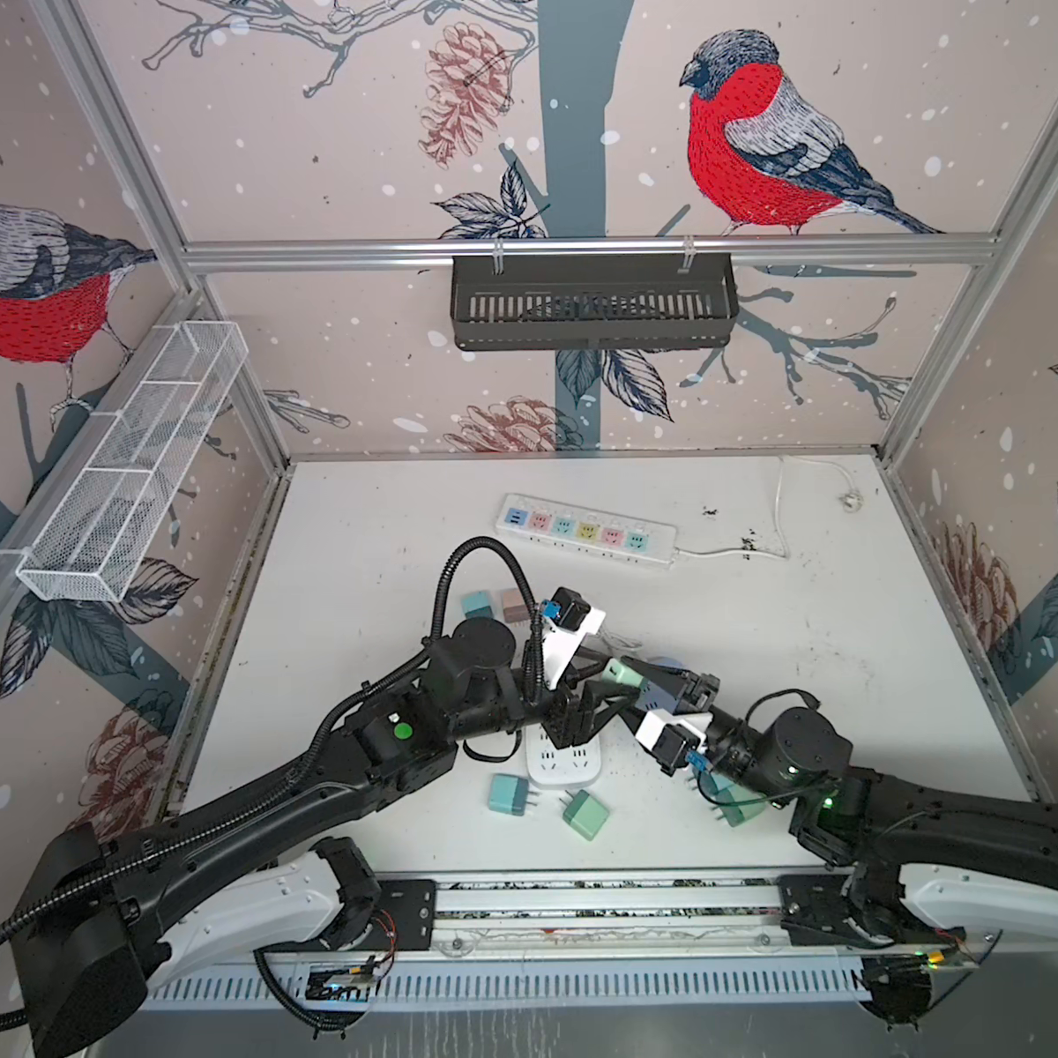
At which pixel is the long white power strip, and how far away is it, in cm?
(582, 528), 108.8 cm
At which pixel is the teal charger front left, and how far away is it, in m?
(510, 794), 0.820 m
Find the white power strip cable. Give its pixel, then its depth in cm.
(814, 461), 120.0 cm
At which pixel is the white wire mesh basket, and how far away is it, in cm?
(115, 513), 74.5 cm
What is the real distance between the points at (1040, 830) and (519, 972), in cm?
54.2
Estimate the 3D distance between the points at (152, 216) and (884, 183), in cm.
101.5
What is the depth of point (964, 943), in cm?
72.4
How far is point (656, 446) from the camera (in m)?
1.264
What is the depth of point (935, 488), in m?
1.129
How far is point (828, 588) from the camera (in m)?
1.051
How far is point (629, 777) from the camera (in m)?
0.853
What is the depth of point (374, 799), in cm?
52.1
